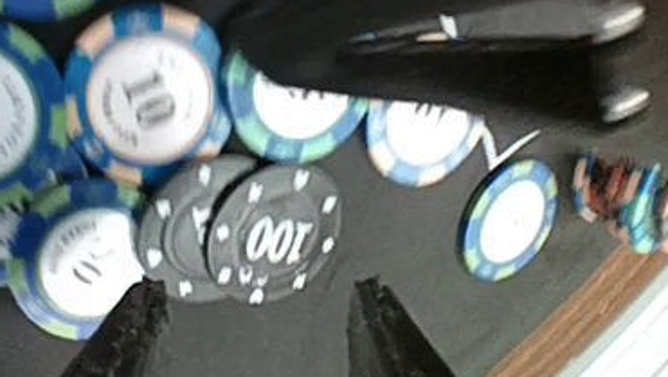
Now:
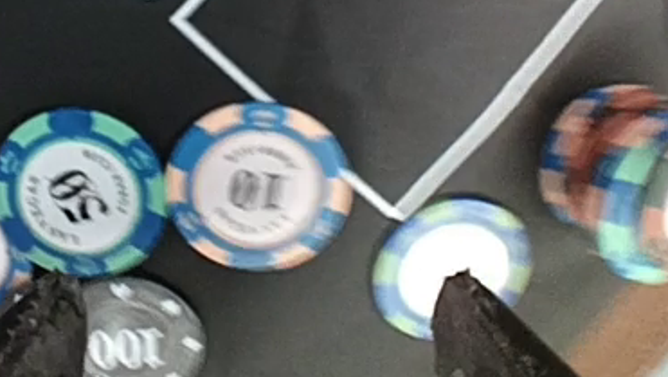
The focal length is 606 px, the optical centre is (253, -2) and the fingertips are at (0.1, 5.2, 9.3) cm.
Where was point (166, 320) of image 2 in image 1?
[319, 217]
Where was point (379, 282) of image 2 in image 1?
[470, 217]
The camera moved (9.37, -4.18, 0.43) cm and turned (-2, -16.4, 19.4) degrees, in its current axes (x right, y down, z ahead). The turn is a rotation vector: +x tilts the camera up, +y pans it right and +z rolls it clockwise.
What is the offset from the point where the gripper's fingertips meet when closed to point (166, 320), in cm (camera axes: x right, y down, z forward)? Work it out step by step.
Match in image 1: (319, 217)
Lens distortion: large, but it has little effect on this depth
Corrected for the turn = (319, 217) rotated by (2, 16.4, -19.4) degrees = (574, 145)
Parallax in x = 574 - 166 = 408 px
Pixels from centre = 574 - 253 = 321 px
Depth = (focal length * move right - pixels from centre * move ahead) / parallax = (606 * 9.37 - 321 * 0.43) / 408 = (5678.22 - 138.03) / 408 = 5540.19 / 408 = 13.6 cm
Right of the camera: about -2.2 cm
Down from the camera: about 8.0 cm
From the fingertips = (right, down, depth) - fingertips = (-2.2, 8.0, 13.6) - (0.1, 5.2, 9.3) = (-2.3, 2.8, 4.3) cm
If I closed now, would that point be between the fingertips? no
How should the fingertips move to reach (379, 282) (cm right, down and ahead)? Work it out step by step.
Match in image 1: (470, 217)
Lens distortion: large, but it has little effect on this depth
Corrected for the turn = (470, 217) rotated by (2, 16.4, -19.4) degrees = (761, 100)
Parallax in x = 761 - 379 = 382 px
Pixels from centre = 761 - 253 = 508 px
Depth = (focal length * move right - pixels from centre * move ahead) / parallax = (606 * 9.37 - 508 * 0.43) / 382 = (5678.22 - 218.44) / 382 = 5459.78 / 382 = 14.3 cm
Right of the camera: about 3.3 cm
Down from the camera: about 7.3 cm
From the fingertips = (right, down, depth) - fingertips = (3.3, 7.3, 14.3) - (0.1, 5.2, 9.3) = (3.2, 2.1, 5.0) cm
If I closed now, would that point be between the fingertips? no
